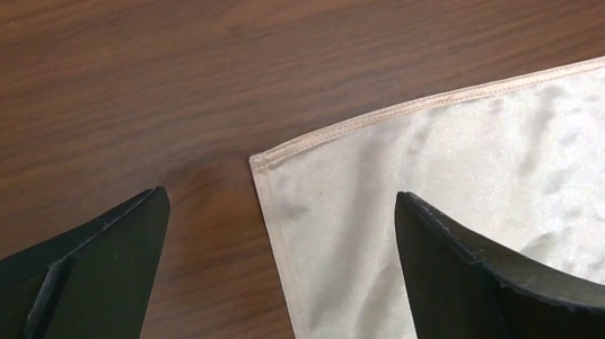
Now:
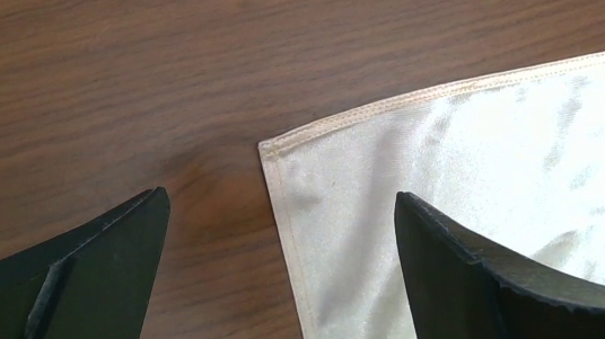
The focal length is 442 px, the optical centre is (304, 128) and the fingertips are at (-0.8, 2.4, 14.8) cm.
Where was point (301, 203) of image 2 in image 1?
[291, 213]
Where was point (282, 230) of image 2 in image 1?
[274, 239]
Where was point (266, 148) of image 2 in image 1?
[257, 161]
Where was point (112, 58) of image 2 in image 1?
[111, 81]
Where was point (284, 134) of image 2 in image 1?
[274, 148]
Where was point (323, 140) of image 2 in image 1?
[310, 153]
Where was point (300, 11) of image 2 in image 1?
[286, 34]
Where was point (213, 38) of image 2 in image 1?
[206, 61]
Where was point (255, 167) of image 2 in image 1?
[247, 180]
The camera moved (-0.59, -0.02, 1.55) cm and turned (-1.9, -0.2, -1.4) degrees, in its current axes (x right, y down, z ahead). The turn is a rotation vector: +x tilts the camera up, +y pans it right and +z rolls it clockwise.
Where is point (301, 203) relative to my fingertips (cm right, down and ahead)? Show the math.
Match in image 1: (291, 213)
Lens distortion: small, but the shift is too small to rely on once the turn is undone
Estimated depth ≈ 22.3 cm
Right of the camera = (x - centre x) · depth / focal length = (301 - 304) · 22.3 / 442 = -0.2 cm
Down from the camera = (y - centre y) · depth / focal length = (203 - 128) · 22.3 / 442 = 3.8 cm
From the fingertips = (right, down, depth) - fingertips = (-0.2, 3.8, 22.3) - (-0.8, 2.4, 14.8) = (0.6, 1.4, 7.5) cm
Between the fingers? no
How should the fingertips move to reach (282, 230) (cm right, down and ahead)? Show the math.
Match in image 1: (274, 239)
Lens distortion: small
Corrected for the turn = (274, 239) rotated by (1.9, 0.2, 1.4) degrees = (273, 223)
Disparity in x = 273 - 282 = -9 px, too small to triangulate
Estimated depth ≈ 22.1 cm
Right of the camera = (x - centre x) · depth / focal length = (282 - 304) · 22.1 / 442 = -1.1 cm
Down from the camera = (y - centre y) · depth / focal length = (230 - 128) · 22.1 / 442 = 5.1 cm
From the fingertips = (right, down, depth) - fingertips = (-1.1, 5.1, 22.1) - (-0.8, 2.4, 14.8) = (-0.3, 2.7, 7.3) cm
Between the fingers? no
